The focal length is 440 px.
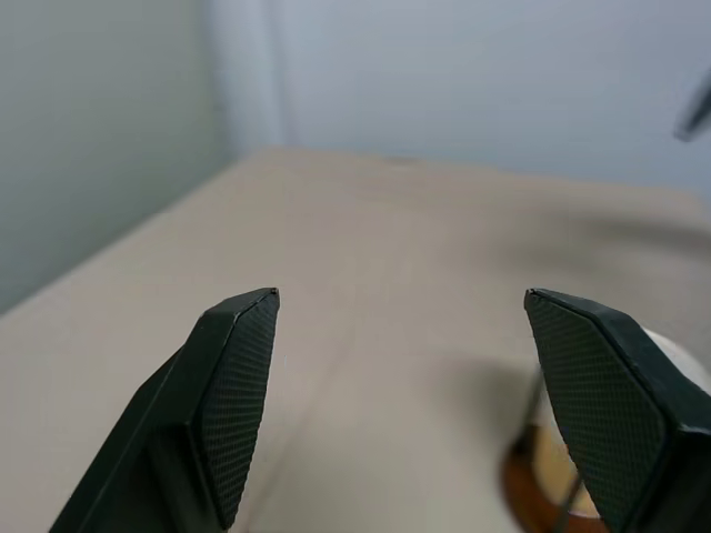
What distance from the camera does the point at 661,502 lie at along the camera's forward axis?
0.061 meters

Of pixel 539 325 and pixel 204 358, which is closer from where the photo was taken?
pixel 204 358

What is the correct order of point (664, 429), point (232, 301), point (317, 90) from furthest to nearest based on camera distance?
point (317, 90), point (232, 301), point (664, 429)

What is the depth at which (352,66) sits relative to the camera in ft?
2.822

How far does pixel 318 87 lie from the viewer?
0.900 m

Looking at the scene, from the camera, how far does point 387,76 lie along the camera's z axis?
85.3 cm

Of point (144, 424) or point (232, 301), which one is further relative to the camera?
point (232, 301)

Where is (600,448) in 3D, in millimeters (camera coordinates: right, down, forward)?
(41, 30, 73)

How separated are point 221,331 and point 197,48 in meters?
0.952

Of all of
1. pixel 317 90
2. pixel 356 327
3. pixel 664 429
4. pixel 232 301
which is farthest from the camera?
pixel 317 90

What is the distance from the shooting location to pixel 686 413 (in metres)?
0.058

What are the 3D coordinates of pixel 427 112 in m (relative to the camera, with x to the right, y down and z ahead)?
(0.142, -0.315, 0.870)

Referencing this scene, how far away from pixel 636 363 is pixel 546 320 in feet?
0.099

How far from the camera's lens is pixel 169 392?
2.47 inches

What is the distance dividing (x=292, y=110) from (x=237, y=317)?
3.085ft

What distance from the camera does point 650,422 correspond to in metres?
0.061

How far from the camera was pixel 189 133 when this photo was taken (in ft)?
2.866

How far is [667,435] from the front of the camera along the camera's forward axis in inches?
2.28

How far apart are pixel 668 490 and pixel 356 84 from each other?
914 millimetres

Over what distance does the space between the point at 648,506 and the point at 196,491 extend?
0.216ft

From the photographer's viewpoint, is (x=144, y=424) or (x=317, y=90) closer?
(x=144, y=424)

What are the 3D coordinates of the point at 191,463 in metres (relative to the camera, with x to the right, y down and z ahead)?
(-0.023, 0.027, 0.061)

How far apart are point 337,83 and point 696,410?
0.922 meters
